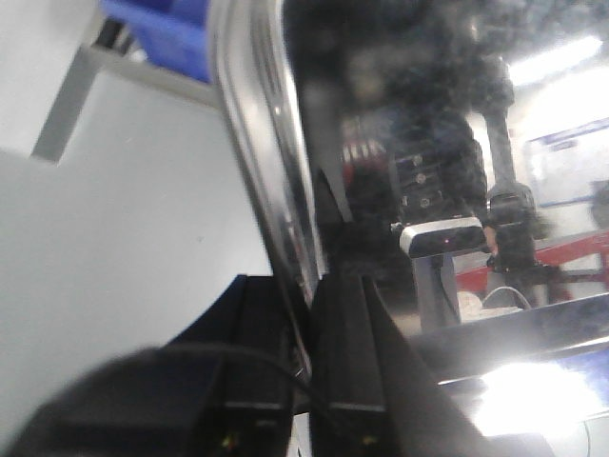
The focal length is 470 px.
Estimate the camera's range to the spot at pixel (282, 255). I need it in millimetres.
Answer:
112mm.
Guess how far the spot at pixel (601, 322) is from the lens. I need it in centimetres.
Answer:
18.8cm.
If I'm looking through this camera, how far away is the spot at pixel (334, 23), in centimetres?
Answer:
14.6cm.
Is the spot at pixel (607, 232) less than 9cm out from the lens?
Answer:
No.
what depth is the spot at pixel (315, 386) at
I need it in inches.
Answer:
3.2in.
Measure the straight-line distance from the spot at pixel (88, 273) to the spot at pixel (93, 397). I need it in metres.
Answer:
1.067m.
